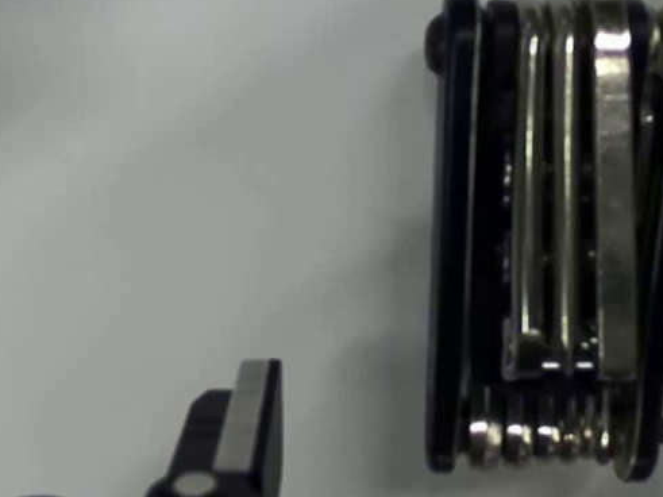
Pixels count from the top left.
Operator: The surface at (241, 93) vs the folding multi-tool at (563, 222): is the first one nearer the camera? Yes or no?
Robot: No
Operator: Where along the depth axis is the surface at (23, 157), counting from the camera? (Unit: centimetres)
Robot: 18.5 cm, roughly.
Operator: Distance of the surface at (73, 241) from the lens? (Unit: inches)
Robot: That's 7.4 in.
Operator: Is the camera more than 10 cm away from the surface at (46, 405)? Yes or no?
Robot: Yes
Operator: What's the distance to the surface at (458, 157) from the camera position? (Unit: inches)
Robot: That's 6.1 in.
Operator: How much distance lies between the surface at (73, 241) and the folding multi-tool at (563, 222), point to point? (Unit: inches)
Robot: About 3.9 in.
